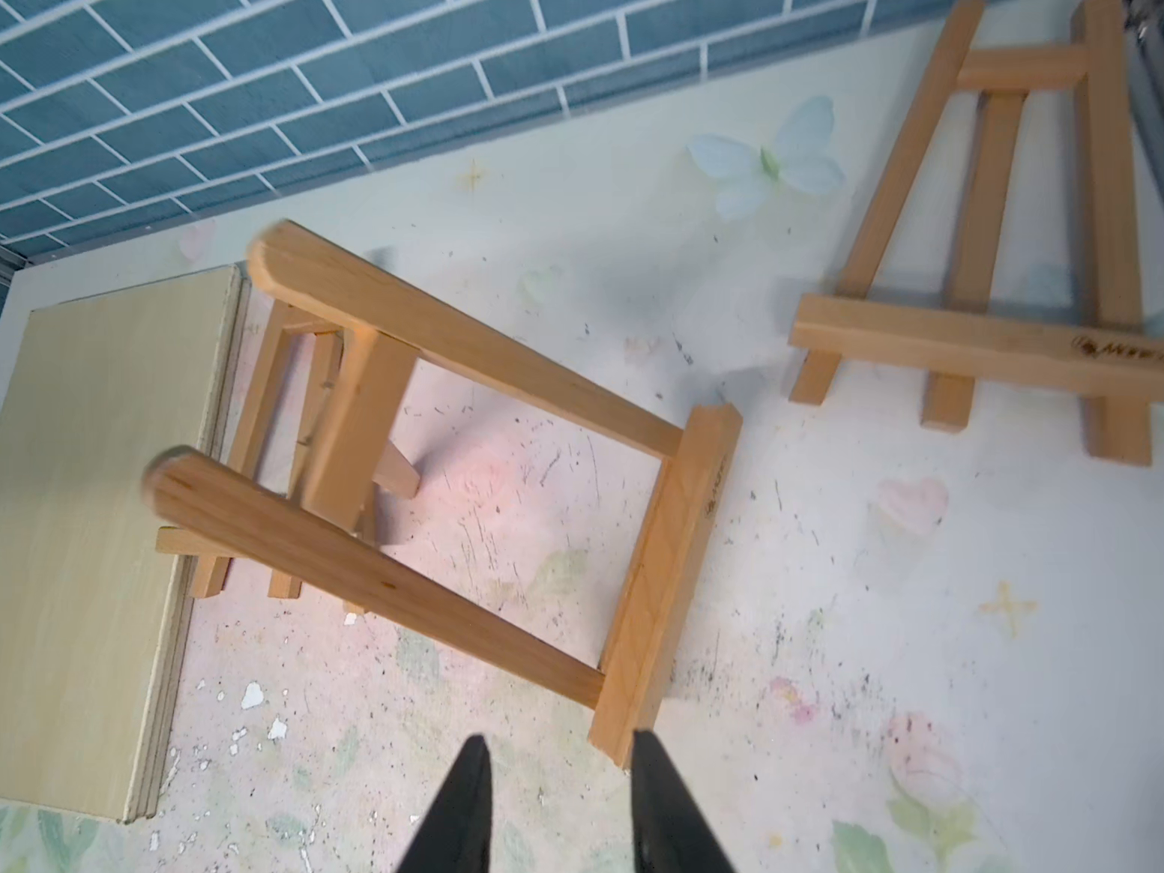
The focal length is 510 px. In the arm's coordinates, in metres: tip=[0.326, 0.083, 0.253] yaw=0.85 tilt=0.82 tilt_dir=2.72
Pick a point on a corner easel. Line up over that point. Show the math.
Corner easel: pixel (1106, 363)
Spot straight below the gripper: (654, 684)
Offset right in the image ≈ 0.229 m
Offset up in the image ≈ 0.145 m
Image right, in the arm's axes = (cos(yaw), sin(yaw)) = (cos(0.85), sin(0.85)) = (0.660, 0.751)
Image up, in the arm's axes = (-sin(yaw), cos(yaw)) = (-0.751, 0.660)
Move = offset right × image right + offset up × image up = 0.229 × (0.660, 0.751) + 0.145 × (-0.751, 0.660) = (0.042, 0.268) m
Target = tip + move = (0.326, 0.083) + (0.042, 0.268) = (0.368, 0.351) m
Length of the move = √(0.042² + 0.268²) = 0.271 m
Lined up already (within 0.02 m)? 0.271 ≥ 0.02, so no
